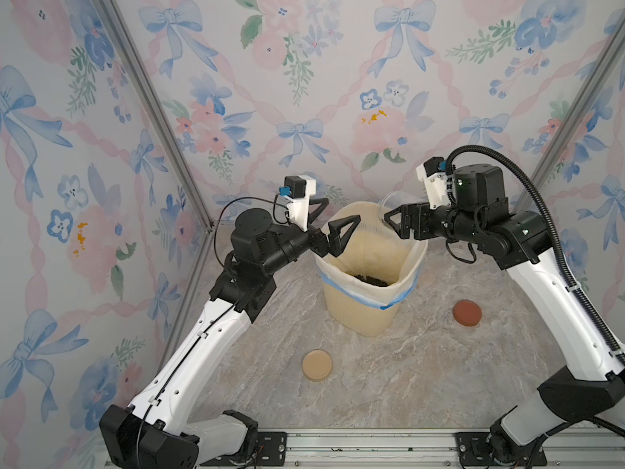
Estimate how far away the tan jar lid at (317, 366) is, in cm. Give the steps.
Opposite edges: (317, 350), (317, 382)
Real span: about 8.5 cm
Span in the image = 382 - 350 = 32 px
Focal length: about 320 px
Distance from the camera = focal length * real span / span in the image = 320 * 8.5 / 32 = 85.0 cm
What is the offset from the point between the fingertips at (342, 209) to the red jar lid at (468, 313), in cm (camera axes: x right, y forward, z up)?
38.8, 34.1, -26.9
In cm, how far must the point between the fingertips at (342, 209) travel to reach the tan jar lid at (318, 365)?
46.4
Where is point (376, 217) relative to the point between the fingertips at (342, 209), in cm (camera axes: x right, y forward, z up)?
7.6, 6.8, -0.9
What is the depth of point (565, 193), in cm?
98.4
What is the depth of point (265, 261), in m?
0.54
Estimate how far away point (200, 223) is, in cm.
122.8
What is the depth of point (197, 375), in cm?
42.6
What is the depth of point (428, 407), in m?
0.82
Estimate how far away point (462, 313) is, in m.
0.98
